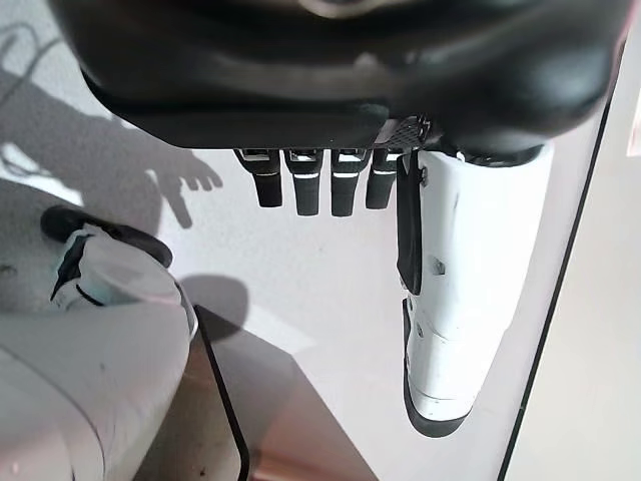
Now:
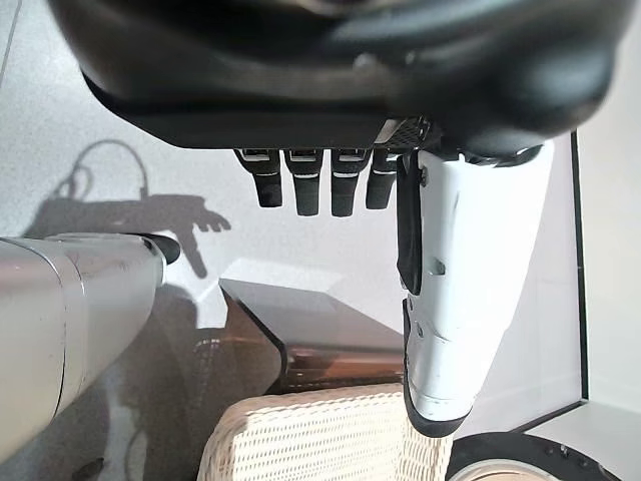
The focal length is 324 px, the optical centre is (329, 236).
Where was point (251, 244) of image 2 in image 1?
[240, 278]
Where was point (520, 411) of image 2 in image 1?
out of view
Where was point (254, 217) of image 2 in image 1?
[255, 253]
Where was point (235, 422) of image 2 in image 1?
out of view
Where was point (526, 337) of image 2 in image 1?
[452, 458]
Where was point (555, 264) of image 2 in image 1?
[503, 396]
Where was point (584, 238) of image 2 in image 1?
[536, 382]
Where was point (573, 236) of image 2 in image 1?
[527, 375]
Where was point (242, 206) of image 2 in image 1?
[249, 237]
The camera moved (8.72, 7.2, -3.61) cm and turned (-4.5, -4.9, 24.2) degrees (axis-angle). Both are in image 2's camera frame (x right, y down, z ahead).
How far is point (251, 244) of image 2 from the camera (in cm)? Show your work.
Match in image 1: (240, 278)
Lens distortion: small
Corrected for the turn = (240, 278) rotated by (4.5, 4.9, -24.2) degrees = (288, 279)
Shift in x = 288 - 251 = 37 px
Pixels from centre = 288 - 329 = -41 px
Depth = (focal length * move right - pixels from centre * move ahead) / shift = (324 * 8.72 - (-41) * (-3.61)) / 37 = (2825.28 - 148.01) / 37 = 2677.27 / 37 = 72.4 cm
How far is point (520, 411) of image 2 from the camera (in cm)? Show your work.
Match in image 1: out of view, so can't triangulate
Depth by eye: about 120.6 cm
